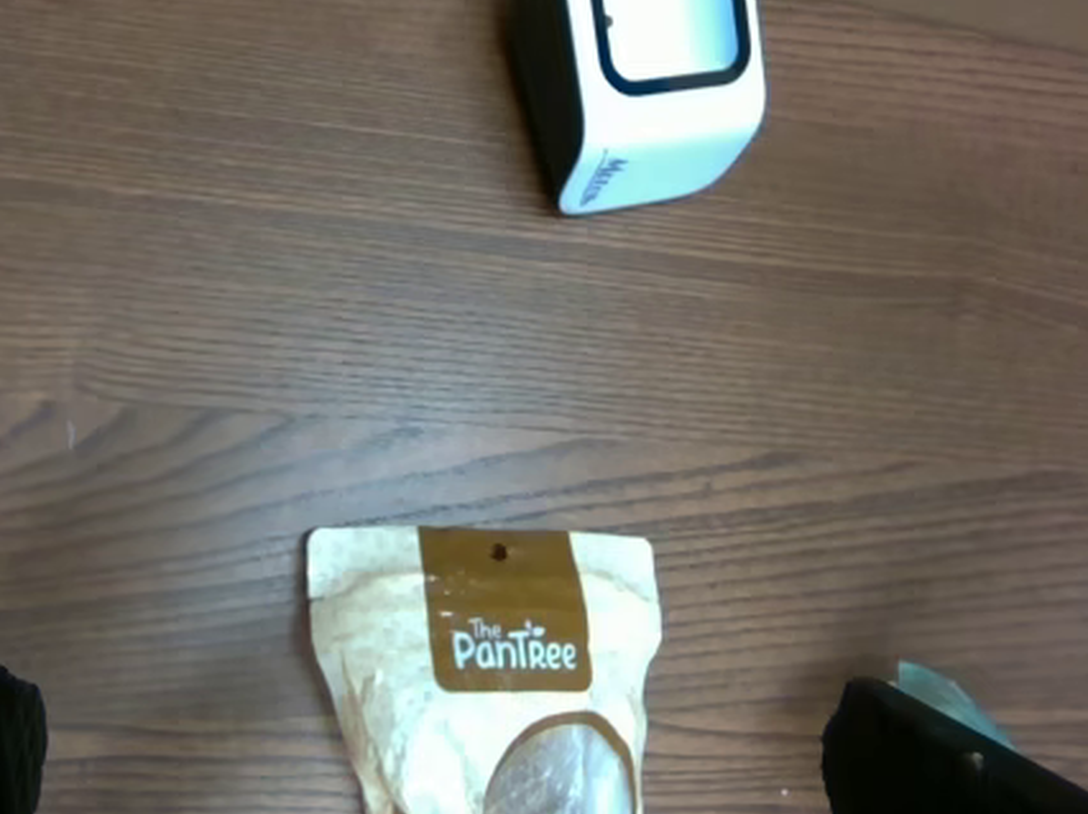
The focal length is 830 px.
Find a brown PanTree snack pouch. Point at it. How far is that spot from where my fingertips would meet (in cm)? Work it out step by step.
Where the fingertips would meet: at (420, 714), depth: about 9.5 cm
Brown PanTree snack pouch: at (483, 626), depth: about 31.5 cm
Ahead = object depth - fingertip depth = 31.5 - 9.5 = 22.0 cm
Right of the fingertips: about 2.2 cm
Down from the fingertips: about 4.4 cm
Total distance = sqrt(ahead^2 + right^2 + down^2) = sqrt(22.0^2 + 2.2^2 + 4.4^2) = 22.5 cm
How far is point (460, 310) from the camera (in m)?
0.370
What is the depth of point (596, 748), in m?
0.327
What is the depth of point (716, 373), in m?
0.397
